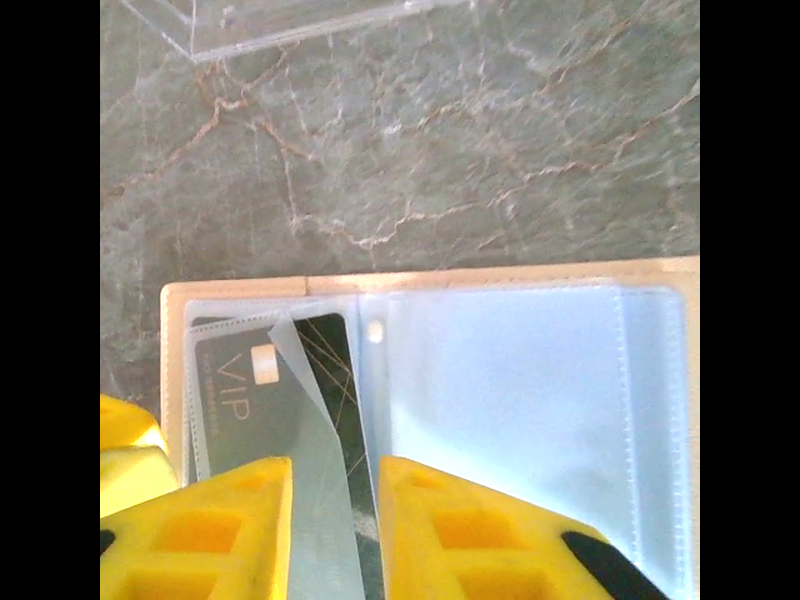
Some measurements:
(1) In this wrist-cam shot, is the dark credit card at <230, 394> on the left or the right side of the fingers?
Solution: Left.
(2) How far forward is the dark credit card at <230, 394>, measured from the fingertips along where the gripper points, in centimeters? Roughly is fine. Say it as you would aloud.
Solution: Six centimetres.
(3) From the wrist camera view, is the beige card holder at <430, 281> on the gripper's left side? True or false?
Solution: False.
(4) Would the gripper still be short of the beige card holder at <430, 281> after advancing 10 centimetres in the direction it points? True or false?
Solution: False.
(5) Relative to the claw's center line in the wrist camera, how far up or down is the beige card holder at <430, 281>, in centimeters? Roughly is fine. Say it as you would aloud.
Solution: Two centimetres up.
